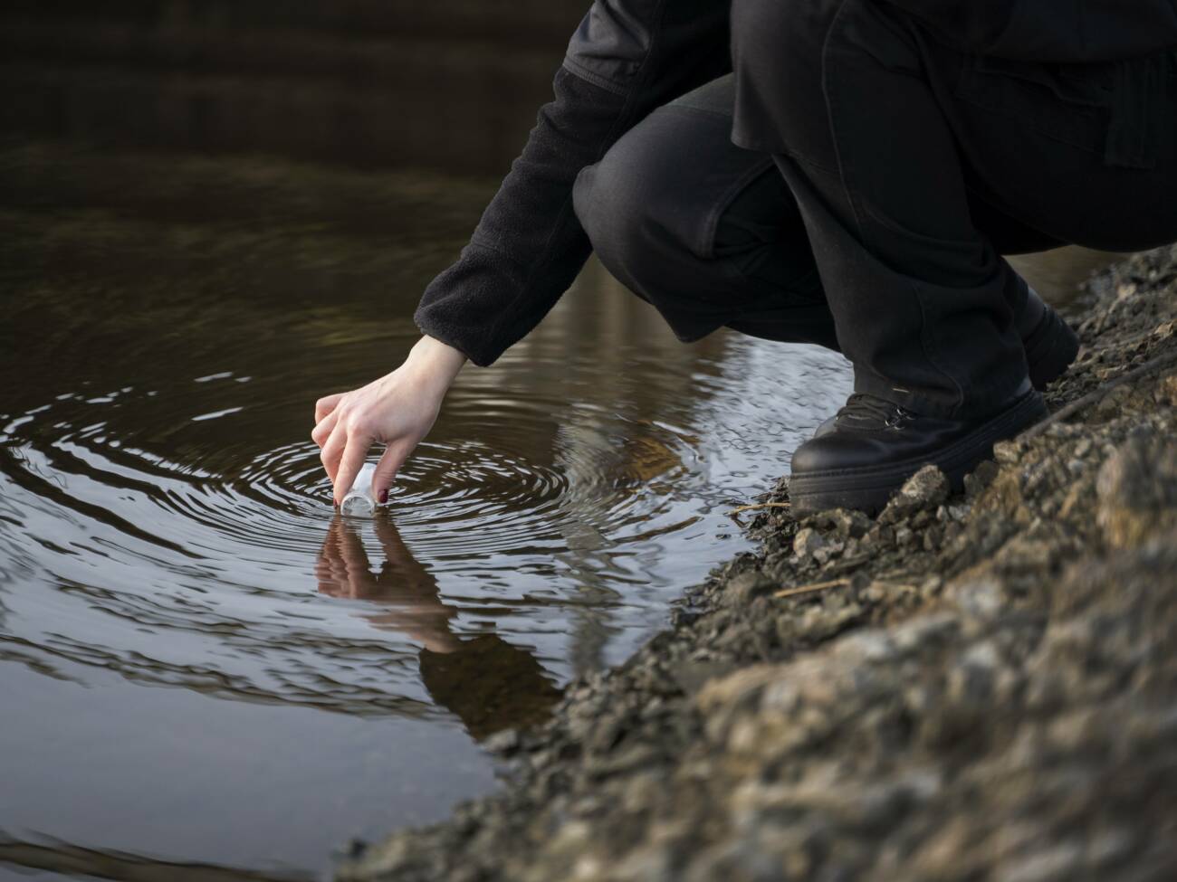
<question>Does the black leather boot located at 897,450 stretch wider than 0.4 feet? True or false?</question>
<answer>false</answer>
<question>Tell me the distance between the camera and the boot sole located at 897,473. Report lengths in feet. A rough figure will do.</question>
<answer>7 feet</answer>
